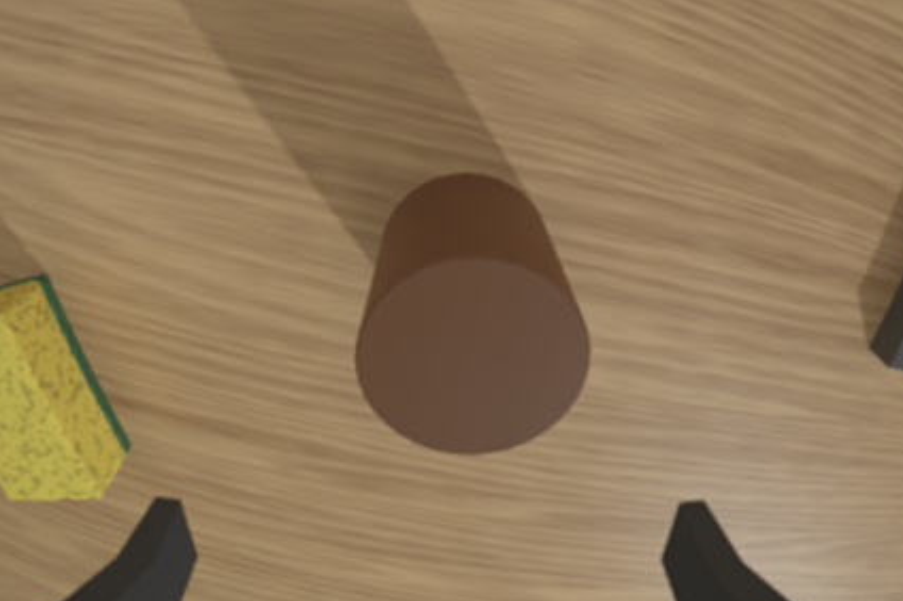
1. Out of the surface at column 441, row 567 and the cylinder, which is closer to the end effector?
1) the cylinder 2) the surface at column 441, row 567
1
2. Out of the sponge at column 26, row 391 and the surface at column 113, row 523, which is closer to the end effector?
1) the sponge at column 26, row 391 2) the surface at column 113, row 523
1
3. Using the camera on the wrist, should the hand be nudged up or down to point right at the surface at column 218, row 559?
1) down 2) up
1
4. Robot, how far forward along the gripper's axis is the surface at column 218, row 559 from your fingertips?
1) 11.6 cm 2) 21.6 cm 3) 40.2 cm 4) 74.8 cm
1
